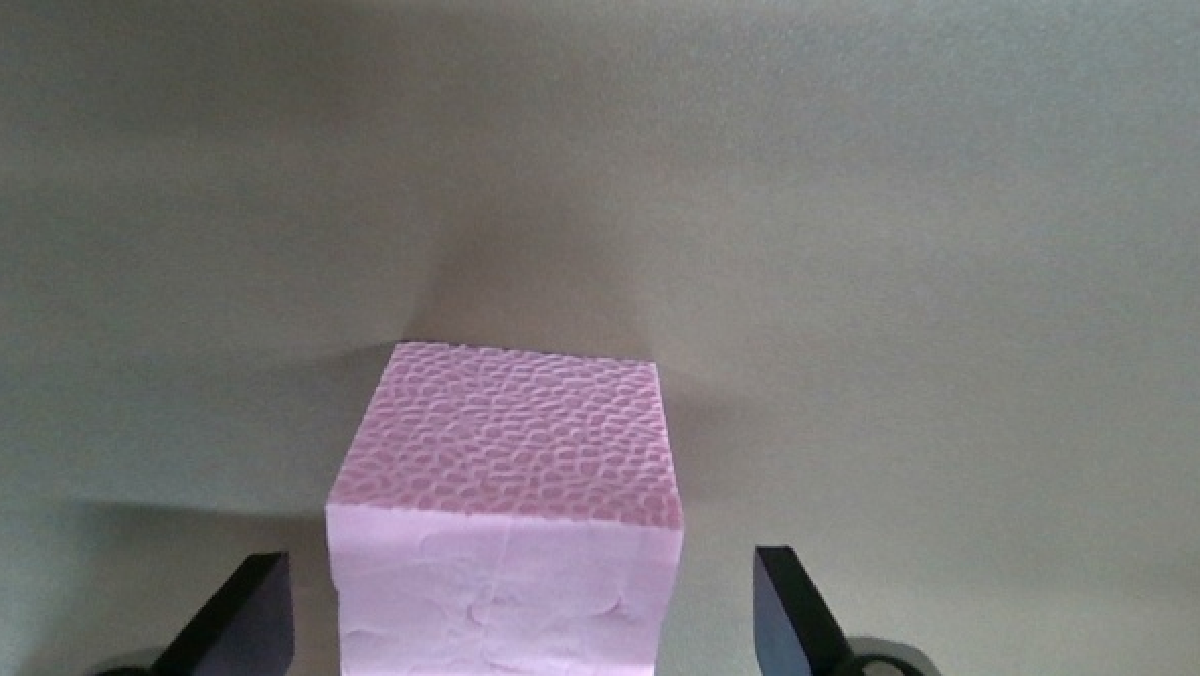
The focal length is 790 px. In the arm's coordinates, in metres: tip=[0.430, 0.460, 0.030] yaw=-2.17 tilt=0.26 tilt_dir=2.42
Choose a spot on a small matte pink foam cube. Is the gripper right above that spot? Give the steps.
Small matte pink foam cube: at (506, 567)
Where the gripper would land: (524, 563)
Error right in the picture ≈ 0.001 m
Error up in the picture ≈ 0.024 m
Picture right, in the arm's axes = (cos(yaw), sin(yaw)) = (cos(-2.17), sin(-2.17)) = (-0.564, -0.826)
Picture up, in the arm's axes = (-sin(yaw), cos(yaw)) = (0.826, -0.564)
Move = error right × picture right + error up × picture up = 0.001 × (-0.564, -0.826) + 0.024 × (0.826, -0.564) = (0.019, -0.014) m
Goal = tip + move = (0.430, 0.460) + (0.019, -0.014) = (0.449, 0.446) m
Distance to move = √(0.019² + (-0.014)²) = 0.024 m
Lined up (within 0.02 m)? 0.024 ≥ 0.02, so no
